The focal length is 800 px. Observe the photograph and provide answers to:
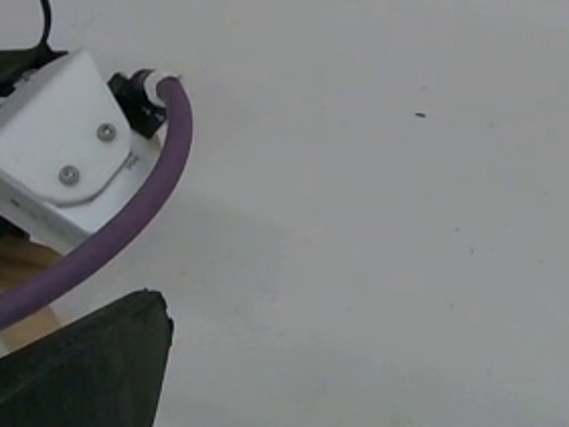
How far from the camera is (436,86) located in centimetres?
59.1

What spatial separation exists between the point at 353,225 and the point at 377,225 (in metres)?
0.015

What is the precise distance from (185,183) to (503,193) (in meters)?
0.210

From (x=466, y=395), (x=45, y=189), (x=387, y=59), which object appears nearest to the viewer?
(x=45, y=189)

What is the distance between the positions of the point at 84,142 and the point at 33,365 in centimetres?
16.2

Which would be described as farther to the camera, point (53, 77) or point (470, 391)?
point (470, 391)

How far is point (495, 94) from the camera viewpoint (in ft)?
1.899

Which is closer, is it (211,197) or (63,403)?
(63,403)

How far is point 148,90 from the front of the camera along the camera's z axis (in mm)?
274

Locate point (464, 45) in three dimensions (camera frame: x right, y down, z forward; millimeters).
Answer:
(143, -133, 619)

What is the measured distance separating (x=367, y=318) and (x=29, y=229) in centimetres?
23.0

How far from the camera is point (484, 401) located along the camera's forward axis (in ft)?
1.379

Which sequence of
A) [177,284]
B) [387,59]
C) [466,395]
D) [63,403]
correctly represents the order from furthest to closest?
[387,59]
[177,284]
[466,395]
[63,403]

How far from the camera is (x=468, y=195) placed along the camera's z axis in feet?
1.695

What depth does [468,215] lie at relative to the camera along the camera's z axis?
506 mm

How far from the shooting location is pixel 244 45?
0.639m

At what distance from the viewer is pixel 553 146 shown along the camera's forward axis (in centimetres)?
53.9

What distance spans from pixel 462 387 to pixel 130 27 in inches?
15.86

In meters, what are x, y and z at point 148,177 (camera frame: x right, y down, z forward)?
(-0.041, -0.012, 0.262)

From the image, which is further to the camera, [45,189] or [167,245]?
[167,245]

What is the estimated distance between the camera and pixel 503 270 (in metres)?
0.476

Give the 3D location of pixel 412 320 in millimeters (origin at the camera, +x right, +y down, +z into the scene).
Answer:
(74, 62, 458)

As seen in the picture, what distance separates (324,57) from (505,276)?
241mm
